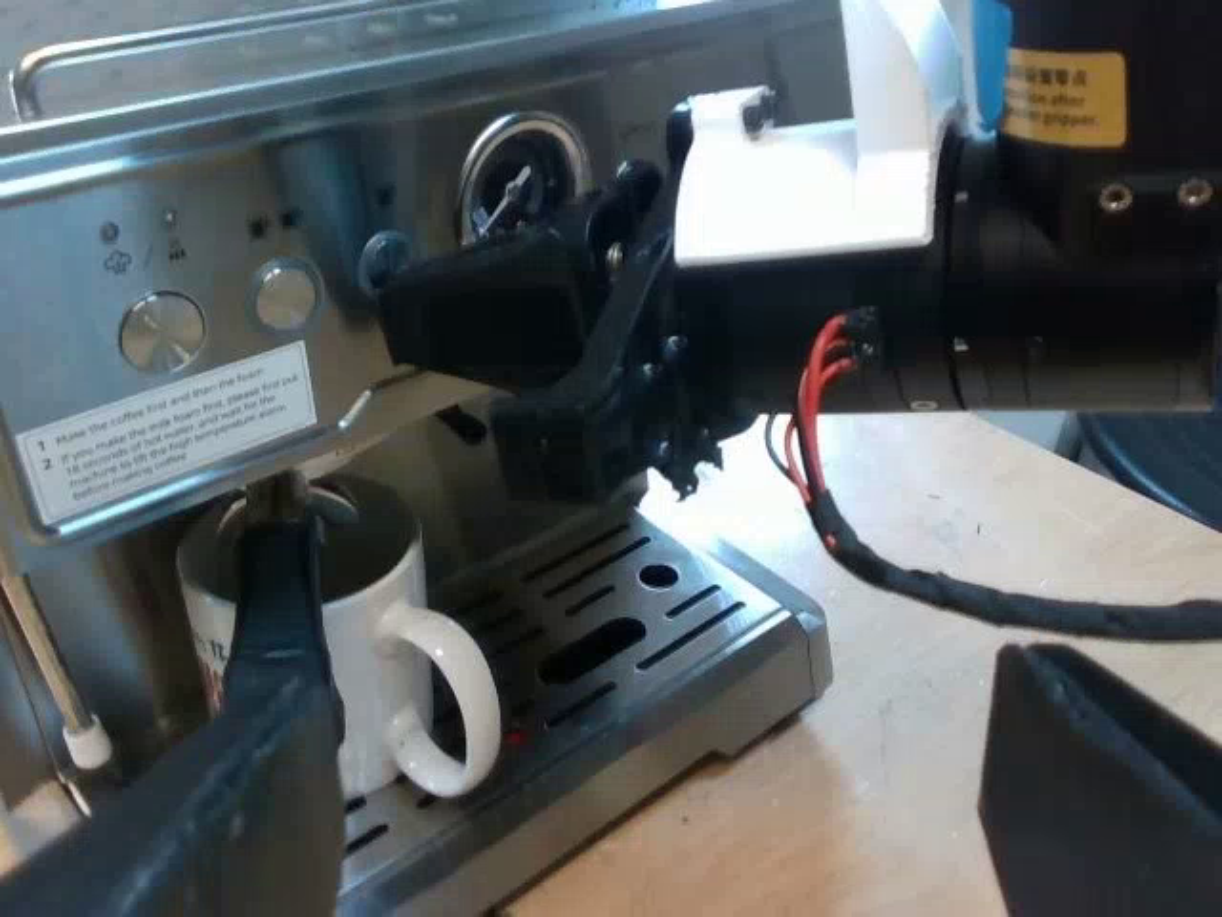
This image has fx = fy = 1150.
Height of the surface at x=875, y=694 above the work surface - 0.0 centimeters
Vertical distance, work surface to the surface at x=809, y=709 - 0.0 centimeters
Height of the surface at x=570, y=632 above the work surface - 5.6 centimeters
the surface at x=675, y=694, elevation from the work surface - 5.5 centimeters
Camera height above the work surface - 39.8 centimeters
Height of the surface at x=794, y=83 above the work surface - 29.2 centimeters
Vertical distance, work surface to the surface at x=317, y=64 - 32.0 centimeters
